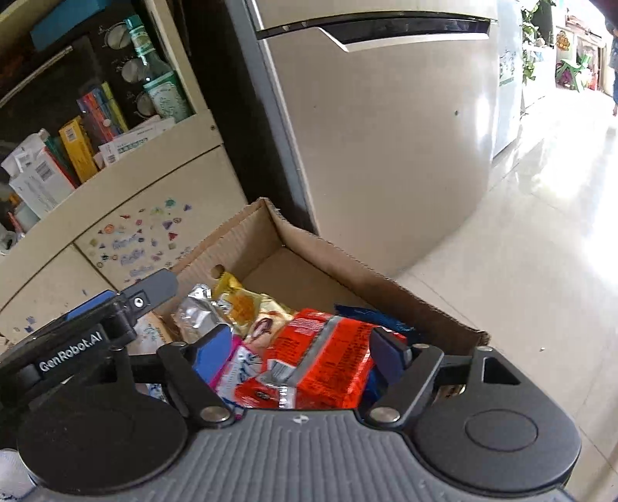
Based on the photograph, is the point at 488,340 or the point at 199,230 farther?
the point at 199,230

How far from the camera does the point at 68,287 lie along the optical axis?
13.79 inches

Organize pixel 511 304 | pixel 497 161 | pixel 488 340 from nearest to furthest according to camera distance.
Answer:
pixel 488 340
pixel 511 304
pixel 497 161

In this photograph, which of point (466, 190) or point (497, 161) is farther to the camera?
point (497, 161)

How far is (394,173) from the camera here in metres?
0.45

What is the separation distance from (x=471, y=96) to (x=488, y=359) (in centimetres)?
60.8

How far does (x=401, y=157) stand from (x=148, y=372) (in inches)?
18.53

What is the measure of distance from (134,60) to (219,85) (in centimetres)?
16.0

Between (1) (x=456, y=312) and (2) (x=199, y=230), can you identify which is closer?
(2) (x=199, y=230)

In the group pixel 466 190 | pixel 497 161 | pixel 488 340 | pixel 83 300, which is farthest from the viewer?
pixel 497 161

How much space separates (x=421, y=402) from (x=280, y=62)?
32.8cm

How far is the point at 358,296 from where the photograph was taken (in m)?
0.31

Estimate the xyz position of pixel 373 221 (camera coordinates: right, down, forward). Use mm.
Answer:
(129, -75, 494)

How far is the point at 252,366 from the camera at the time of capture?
209 mm

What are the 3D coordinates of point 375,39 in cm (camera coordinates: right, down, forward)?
(10.0, -29.8, 28.5)

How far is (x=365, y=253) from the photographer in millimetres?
537

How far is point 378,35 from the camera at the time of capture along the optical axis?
0.935 feet

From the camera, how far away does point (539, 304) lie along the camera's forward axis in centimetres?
52.4

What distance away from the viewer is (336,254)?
296 mm

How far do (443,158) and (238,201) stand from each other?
1.335 ft

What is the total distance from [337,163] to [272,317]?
23.7 cm

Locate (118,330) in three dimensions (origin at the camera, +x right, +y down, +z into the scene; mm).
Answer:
(-86, 32, 114)

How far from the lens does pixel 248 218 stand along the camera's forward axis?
33.9 cm
